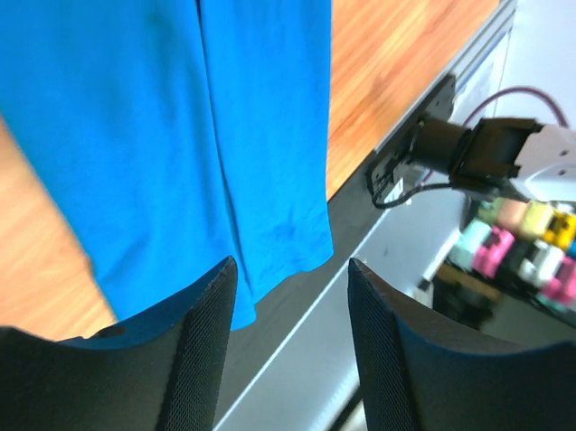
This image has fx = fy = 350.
Could you tell me how far apart point column 225, row 368 and point column 116, row 154 really are? Tell me briefly. Approximately 257 mm.
Would you say point column 277, row 309 lies more than 800 mm from where the camera is? no
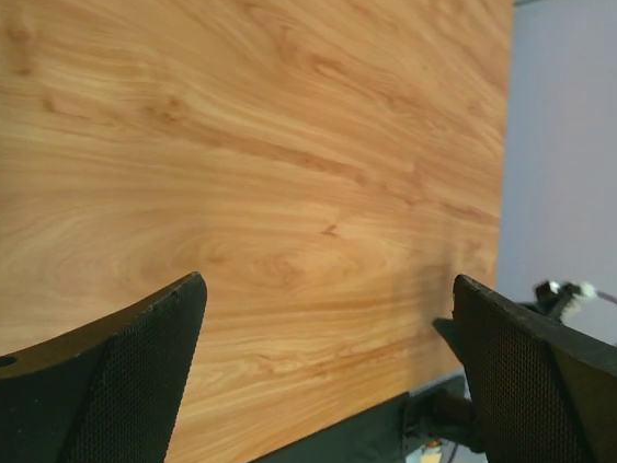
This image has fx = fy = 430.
Could you tell me how far apart point column 563, row 236 and point column 544, row 350 really are? Tell me briefly. Approximately 825 mm.
Would you say point column 181, row 177 lies more than 540 mm from where the camera is? no
